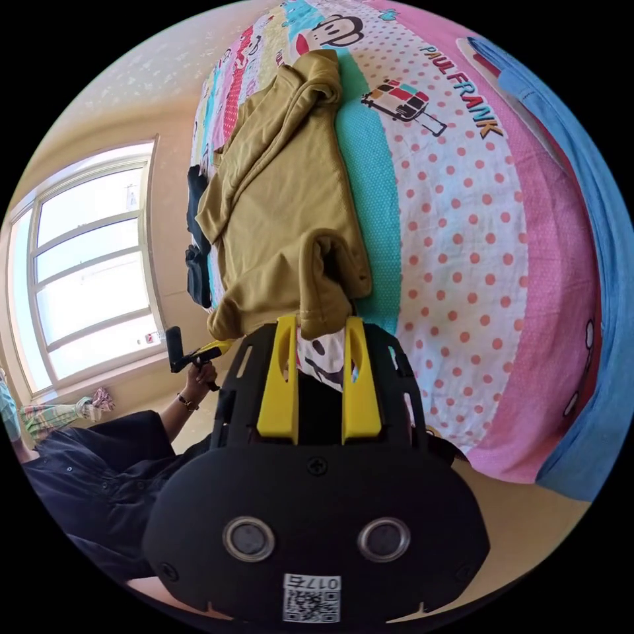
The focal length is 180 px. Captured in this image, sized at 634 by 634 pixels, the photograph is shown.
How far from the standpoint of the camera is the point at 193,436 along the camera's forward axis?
0.922 m

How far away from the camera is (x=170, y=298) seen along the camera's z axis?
3.863 feet

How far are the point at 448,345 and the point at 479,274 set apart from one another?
0.063 m

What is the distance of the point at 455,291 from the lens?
0.399ft

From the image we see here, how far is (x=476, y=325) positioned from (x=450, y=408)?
0.260ft

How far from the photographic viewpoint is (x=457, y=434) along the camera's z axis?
0.423 feet

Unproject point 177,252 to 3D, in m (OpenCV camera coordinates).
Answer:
(-1.056, -0.537, 1.108)

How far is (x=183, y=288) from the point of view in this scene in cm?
122.8

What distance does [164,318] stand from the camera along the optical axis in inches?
46.42

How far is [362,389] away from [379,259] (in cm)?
13.9

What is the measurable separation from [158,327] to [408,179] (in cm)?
178.9

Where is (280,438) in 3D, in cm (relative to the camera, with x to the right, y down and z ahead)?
(-1.3, 4.1, 5.8)

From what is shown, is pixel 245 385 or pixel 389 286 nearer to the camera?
pixel 245 385

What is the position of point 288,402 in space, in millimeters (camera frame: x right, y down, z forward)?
(-11, 31, 68)

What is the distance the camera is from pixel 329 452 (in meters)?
0.048

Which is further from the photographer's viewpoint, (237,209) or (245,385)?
(237,209)

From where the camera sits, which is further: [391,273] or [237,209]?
[237,209]

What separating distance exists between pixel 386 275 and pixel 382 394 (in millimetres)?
130

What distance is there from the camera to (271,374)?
0.079 meters

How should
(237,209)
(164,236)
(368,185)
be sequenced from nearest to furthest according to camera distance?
(368,185)
(237,209)
(164,236)

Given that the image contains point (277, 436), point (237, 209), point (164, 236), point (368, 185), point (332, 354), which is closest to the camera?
point (277, 436)

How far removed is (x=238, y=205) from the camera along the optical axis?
0.320 metres

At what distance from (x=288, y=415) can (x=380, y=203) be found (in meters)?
0.190
